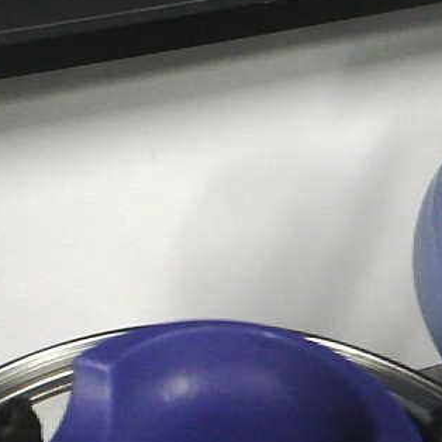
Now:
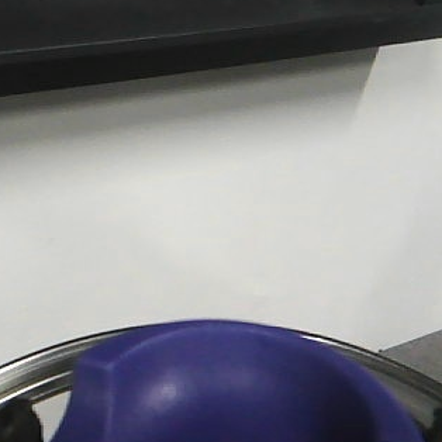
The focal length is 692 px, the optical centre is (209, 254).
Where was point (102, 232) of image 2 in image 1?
[362, 170]
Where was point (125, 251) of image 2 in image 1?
[384, 190]
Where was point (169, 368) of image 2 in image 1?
moved
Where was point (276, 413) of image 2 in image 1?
moved
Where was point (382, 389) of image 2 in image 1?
on the gripper
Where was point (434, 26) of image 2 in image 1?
out of view
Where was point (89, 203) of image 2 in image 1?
[353, 140]
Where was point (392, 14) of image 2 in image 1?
out of view
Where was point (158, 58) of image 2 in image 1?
out of view
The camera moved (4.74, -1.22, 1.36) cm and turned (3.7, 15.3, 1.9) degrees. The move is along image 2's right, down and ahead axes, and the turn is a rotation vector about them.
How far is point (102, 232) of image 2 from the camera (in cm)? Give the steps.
In image 1: (362, 170)
Lens distortion: small
Without the rotation = (362, 170) rotated by (-3.7, -15.3, -1.9) degrees = (172, 215)
Disparity in x = 172 - 102 = 70 px
Pixels from centre = 172 - 209 = -37 px
Depth = (focal length * move right - pixels from centre * move ahead) / disparity = (692 * 4.74 - (-37) * 1.36) / 70 = (3280.08 - (-50.32)) / 70 = 3330.4 / 70 = 47.6 cm
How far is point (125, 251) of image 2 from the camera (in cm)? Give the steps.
In image 1: (384, 190)
Lens distortion: small
Without the rotation = (384, 190) rotated by (-3.7, -15.3, -1.9) degrees = (194, 234)
Disparity in x = 194 - 125 = 69 px
Pixels from centre = 194 - 209 = -15 px
Depth = (focal length * move right - pixels from centre * move ahead) / disparity = (692 * 4.74 - (-15) * 1.36) / 69 = (3280.08 - (-20.4)) / 69 = 3300.48 / 69 = 47.8 cm
